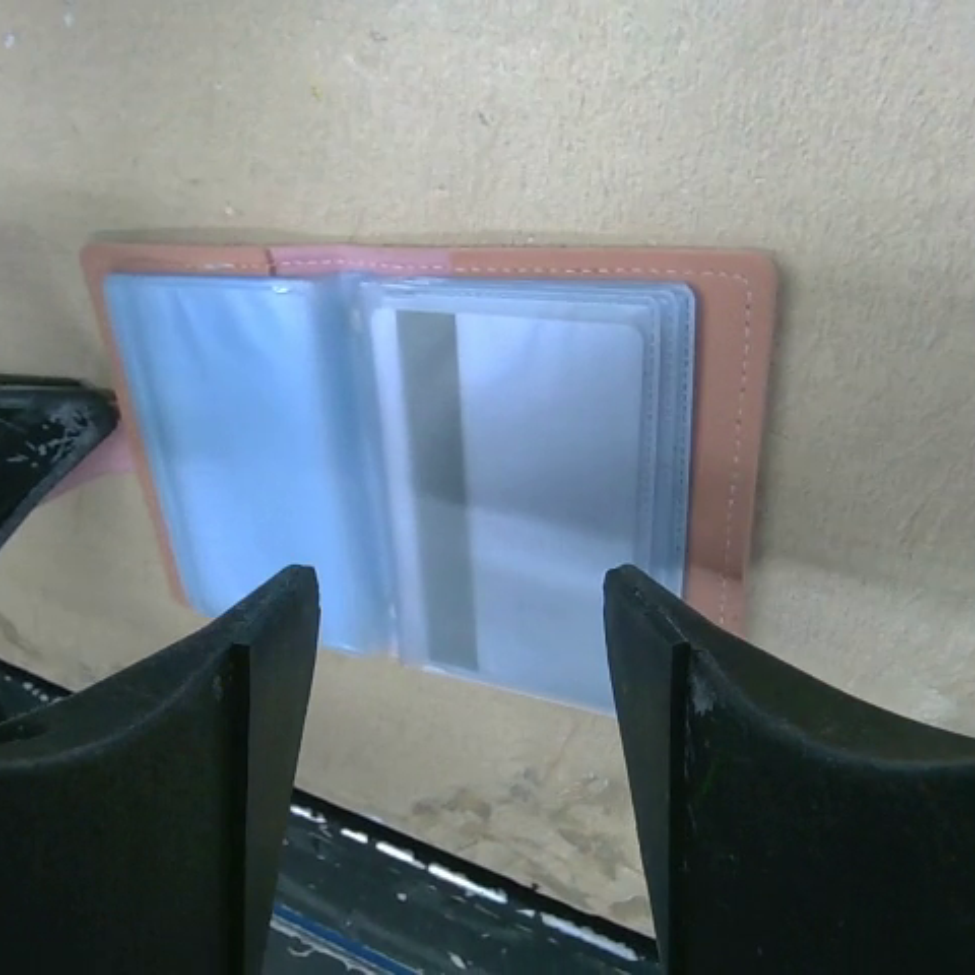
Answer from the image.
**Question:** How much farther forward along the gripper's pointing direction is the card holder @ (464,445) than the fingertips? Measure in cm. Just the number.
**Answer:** 3.0

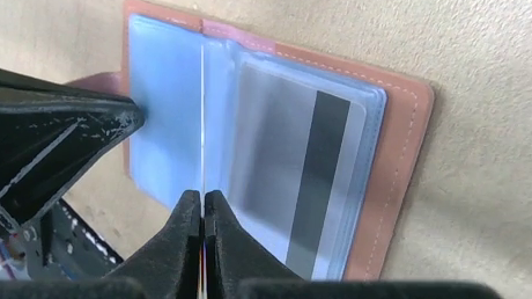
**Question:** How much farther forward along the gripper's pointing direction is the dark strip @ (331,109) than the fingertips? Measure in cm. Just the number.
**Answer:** 2.6

